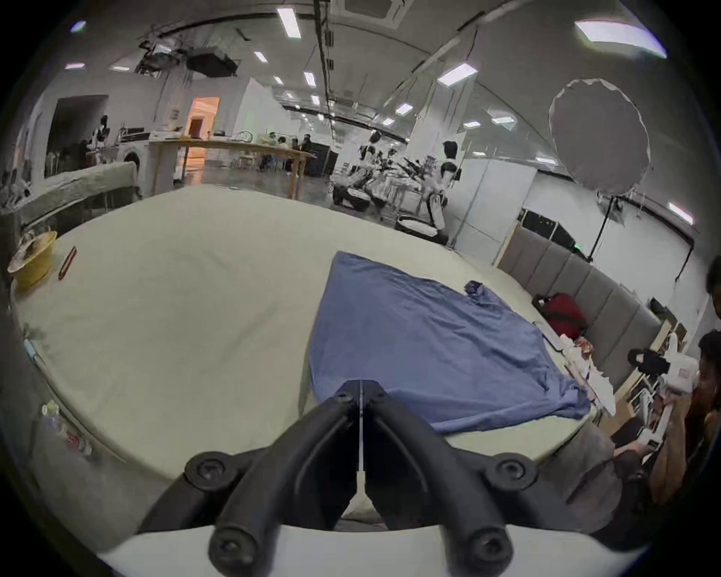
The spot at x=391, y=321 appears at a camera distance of 14.6 inches.
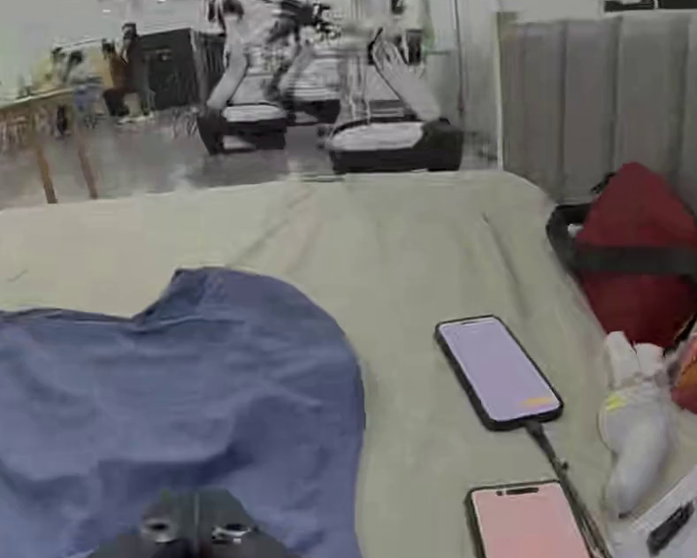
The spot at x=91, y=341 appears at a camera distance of 19.8 inches.
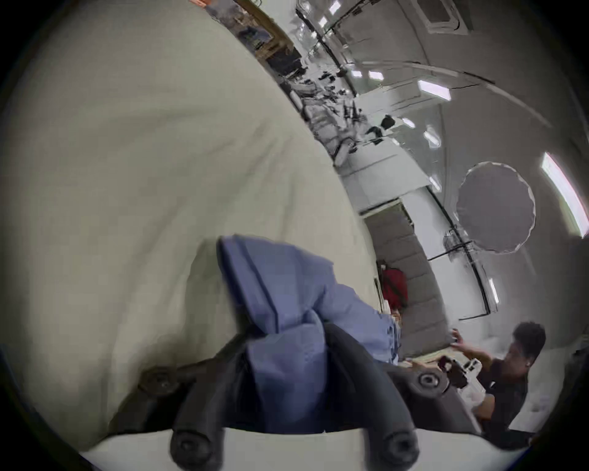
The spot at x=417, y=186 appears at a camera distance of 94.6 inches.
